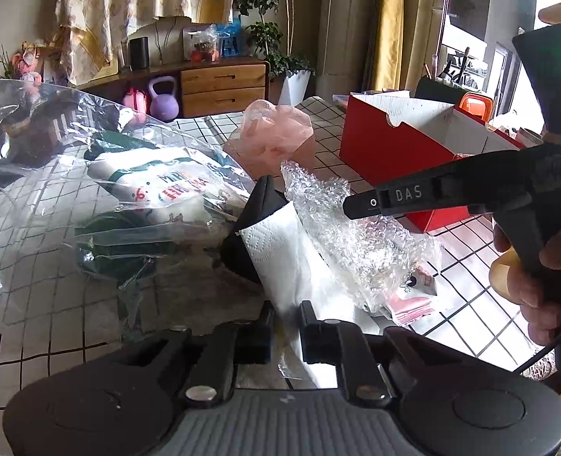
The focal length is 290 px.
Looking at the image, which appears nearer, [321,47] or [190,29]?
[190,29]

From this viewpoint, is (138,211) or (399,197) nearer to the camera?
(399,197)

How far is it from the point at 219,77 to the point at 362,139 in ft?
4.376

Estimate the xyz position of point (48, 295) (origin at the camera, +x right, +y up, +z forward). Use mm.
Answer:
(-231, -64, 213)

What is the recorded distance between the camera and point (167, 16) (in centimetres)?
125.0

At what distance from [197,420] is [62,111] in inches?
7.82

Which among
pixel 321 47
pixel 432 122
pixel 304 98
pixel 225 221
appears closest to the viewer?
pixel 225 221

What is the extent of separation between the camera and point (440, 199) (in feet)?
0.353

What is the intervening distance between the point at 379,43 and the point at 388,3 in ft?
0.883

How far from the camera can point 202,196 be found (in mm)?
209

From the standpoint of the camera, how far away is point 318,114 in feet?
1.990

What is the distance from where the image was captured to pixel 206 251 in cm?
18.2

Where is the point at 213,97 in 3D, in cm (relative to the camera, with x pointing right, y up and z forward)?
(-37.7, 73.1, 148.0)

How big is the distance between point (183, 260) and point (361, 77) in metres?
1.814

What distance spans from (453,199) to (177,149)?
23.1 centimetres

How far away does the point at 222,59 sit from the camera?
4.984 ft

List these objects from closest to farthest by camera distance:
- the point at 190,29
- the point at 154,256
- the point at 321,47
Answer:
the point at 154,256 < the point at 190,29 < the point at 321,47

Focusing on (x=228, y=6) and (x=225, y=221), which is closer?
(x=225, y=221)

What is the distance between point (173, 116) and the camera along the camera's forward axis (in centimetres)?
146.5

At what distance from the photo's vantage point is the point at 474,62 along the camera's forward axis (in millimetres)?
1486

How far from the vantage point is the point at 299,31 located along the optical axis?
1.544 meters

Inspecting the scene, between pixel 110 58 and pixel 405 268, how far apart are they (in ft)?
5.895

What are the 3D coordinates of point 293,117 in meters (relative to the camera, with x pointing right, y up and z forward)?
(0.016, 0.141, 0.352)
